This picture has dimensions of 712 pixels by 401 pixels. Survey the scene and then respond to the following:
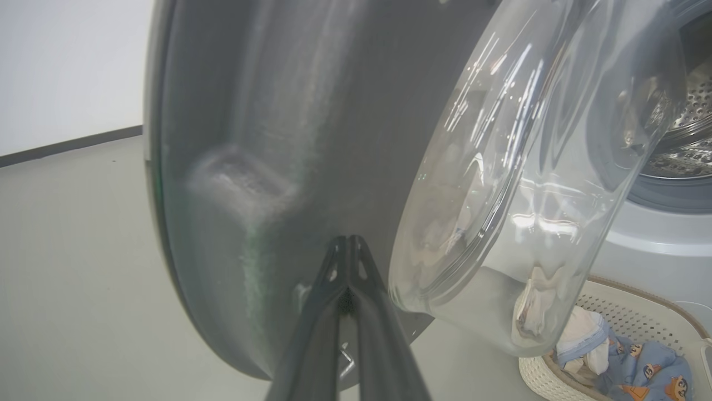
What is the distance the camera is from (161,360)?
0.568 meters

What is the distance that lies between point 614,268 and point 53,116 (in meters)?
2.024

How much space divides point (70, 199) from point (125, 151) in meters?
0.326

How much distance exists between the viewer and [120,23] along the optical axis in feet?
3.415

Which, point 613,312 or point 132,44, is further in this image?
point 132,44

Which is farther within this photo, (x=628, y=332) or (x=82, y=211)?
(x=82, y=211)

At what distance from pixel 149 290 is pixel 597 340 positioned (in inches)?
39.17

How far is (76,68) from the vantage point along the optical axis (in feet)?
3.535

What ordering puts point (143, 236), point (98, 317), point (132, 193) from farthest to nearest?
point (132, 193) → point (143, 236) → point (98, 317)

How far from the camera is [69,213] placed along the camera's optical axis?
0.912 meters

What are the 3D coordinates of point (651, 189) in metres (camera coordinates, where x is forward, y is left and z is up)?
(0.428, -0.480, 0.037)

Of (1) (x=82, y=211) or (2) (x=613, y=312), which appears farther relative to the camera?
(1) (x=82, y=211)

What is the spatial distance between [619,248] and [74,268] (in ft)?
4.267

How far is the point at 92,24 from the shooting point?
1.011 m

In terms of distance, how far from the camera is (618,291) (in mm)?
517

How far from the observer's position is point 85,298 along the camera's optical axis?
0.666 meters

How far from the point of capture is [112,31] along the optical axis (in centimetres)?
105.0

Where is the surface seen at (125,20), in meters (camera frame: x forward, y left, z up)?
(1.043, 0.927, 0.770)

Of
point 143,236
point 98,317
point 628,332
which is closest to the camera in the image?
point 628,332

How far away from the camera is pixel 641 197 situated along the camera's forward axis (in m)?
0.432

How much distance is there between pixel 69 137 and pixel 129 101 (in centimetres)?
33.7

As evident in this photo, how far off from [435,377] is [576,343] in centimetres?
26.7

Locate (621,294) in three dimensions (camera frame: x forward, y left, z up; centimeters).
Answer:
(51.7, -51.6, -16.0)
